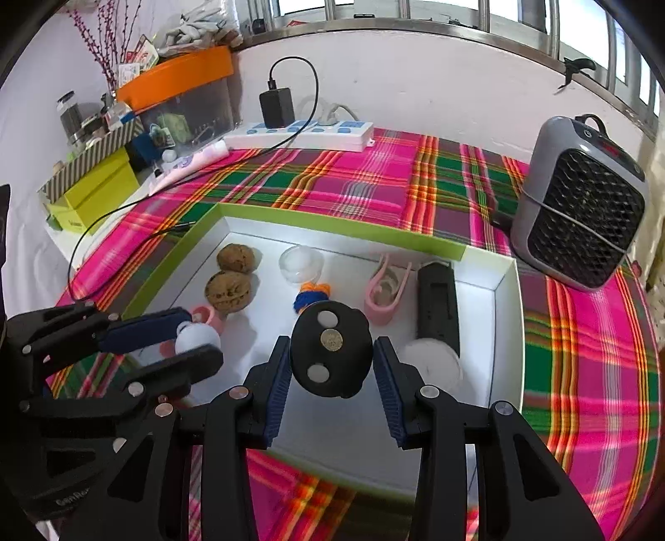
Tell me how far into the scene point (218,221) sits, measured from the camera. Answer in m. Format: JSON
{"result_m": 0.210}
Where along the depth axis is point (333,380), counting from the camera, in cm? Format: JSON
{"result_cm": 10.8}
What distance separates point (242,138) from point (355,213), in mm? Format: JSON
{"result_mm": 279}
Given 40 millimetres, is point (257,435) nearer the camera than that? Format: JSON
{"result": false}
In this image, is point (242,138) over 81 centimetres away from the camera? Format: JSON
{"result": false}
